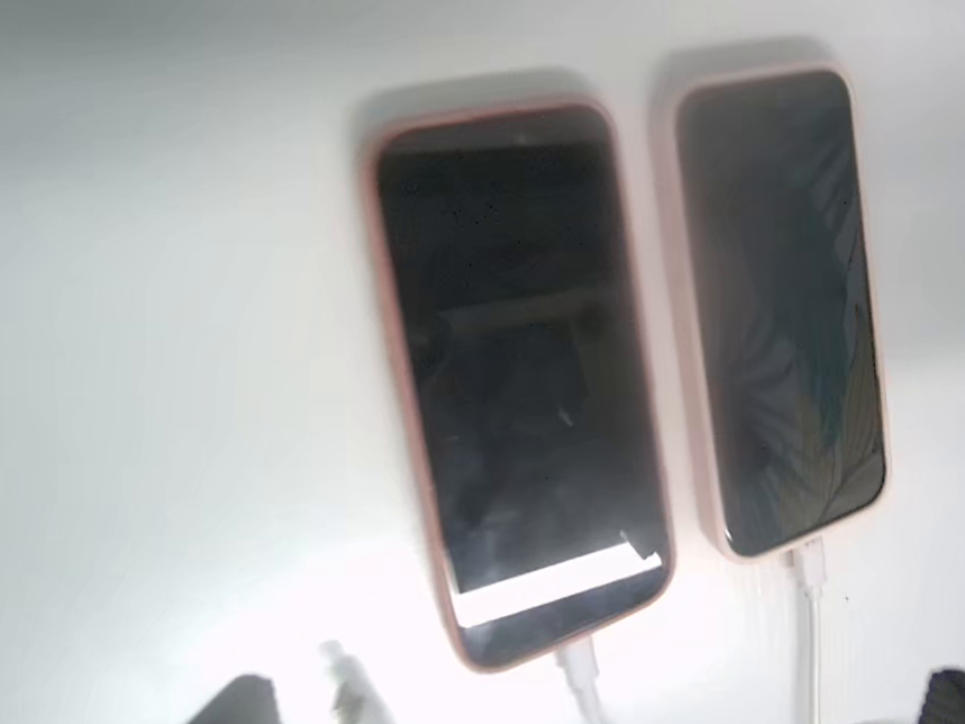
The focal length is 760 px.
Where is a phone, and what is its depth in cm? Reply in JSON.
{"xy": [497, 190], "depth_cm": 21.1}
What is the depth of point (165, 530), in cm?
19.0
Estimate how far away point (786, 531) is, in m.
0.259
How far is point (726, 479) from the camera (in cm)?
24.8
